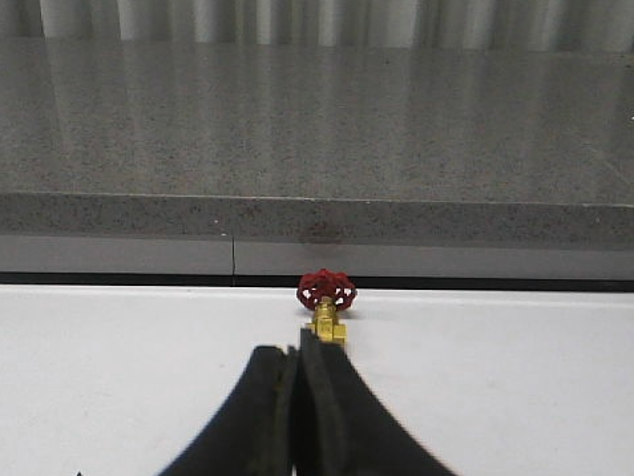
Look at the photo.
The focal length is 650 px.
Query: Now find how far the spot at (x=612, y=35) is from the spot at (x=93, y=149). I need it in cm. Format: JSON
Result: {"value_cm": 88.0}
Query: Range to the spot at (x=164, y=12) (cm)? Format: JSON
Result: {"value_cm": 111.7}
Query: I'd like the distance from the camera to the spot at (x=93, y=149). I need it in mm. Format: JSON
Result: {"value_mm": 658}
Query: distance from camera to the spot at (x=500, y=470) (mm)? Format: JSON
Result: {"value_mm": 432}
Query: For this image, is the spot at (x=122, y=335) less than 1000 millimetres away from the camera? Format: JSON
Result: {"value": true}
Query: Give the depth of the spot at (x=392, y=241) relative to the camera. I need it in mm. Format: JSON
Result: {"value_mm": 595}
